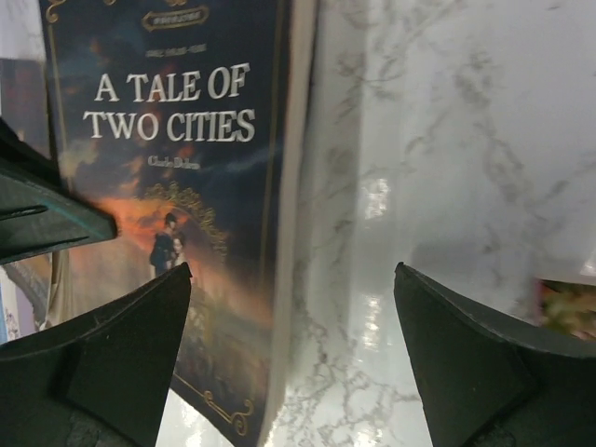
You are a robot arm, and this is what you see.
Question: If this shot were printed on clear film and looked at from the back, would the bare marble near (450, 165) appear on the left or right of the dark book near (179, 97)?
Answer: Left.

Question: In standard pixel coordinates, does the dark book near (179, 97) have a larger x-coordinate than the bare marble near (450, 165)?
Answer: No.

